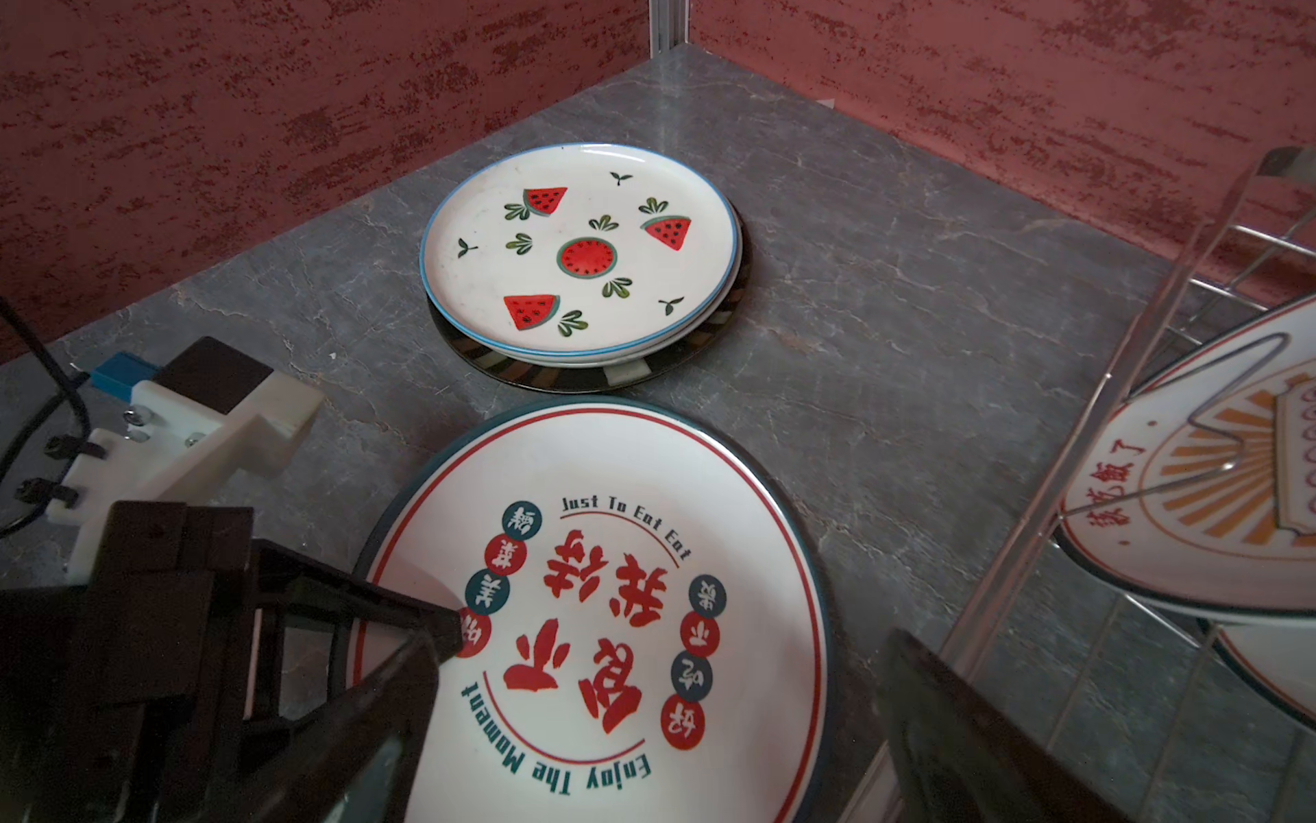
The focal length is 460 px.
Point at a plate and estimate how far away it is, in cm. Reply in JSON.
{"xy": [578, 249], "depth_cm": 31.7}
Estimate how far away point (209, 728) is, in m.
0.12
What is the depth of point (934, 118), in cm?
42.6
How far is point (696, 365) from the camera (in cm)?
30.1
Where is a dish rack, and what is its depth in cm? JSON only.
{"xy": [1195, 306], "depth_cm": 31.0}
